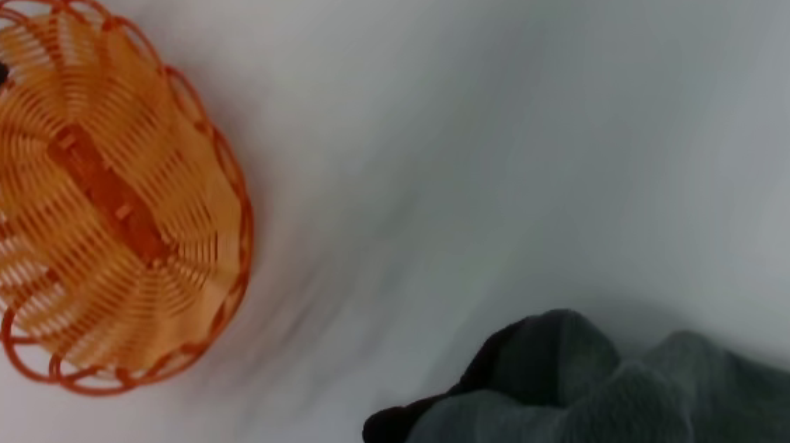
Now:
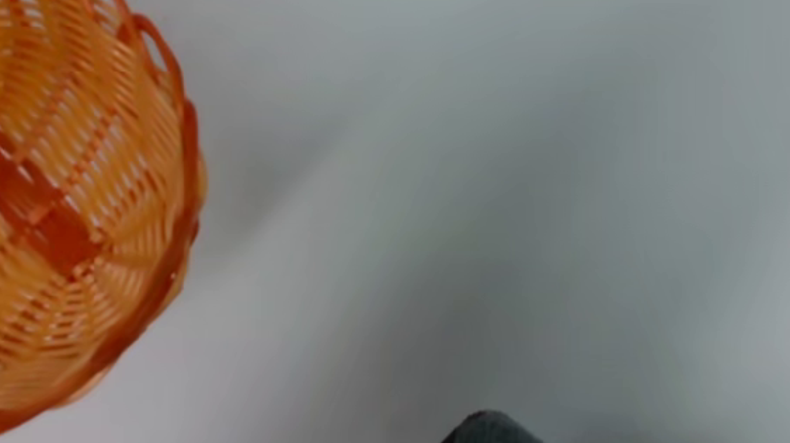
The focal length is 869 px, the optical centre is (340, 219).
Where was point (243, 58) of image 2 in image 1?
[289, 5]
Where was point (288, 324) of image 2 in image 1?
[361, 282]
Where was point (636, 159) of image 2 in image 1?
[717, 86]
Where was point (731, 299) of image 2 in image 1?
out of view
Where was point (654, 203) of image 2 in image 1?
[738, 133]
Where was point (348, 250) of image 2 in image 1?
[417, 202]
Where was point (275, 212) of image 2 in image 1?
[338, 168]
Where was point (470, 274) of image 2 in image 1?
[546, 218]
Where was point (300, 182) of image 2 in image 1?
[362, 135]
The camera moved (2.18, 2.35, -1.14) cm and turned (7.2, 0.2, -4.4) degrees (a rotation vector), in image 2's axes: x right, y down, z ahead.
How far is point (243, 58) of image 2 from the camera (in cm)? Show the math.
In image 1: (289, 5)
Lens distortion: small
With the camera's turn undone = (289, 5) rotated by (-7.2, -0.2, 4.4) degrees = (299, 115)
Disparity in y = 115 - 58 = 57 px
Pixels from centre = 115 - 219 = -104 px
Depth = (focal length * move down - pixels from centre * move ahead) / disparity = (869 * 2.35 - (-104) * (-1.14)) / 57 = (2042.15 - 118.56) / 57 = 1923.59 / 57 = 33.7 cm
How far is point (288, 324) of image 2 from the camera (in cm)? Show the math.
In image 1: (361, 282)
Lens distortion: small
With the camera's turn undone = (361, 282) rotated by (-7.2, -0.2, 4.4) degrees = (349, 395)
Disparity in y = 395 - 324 = 71 px
Pixels from centre = 395 - 219 = 176 px
Depth = (focal length * move down - pixels from centre * move ahead) / disparity = (869 * 2.35 - 176 * (-1.14)) / 71 = (2042.15 - (-200.64)) / 71 = 2242.79 / 71 = 31.6 cm
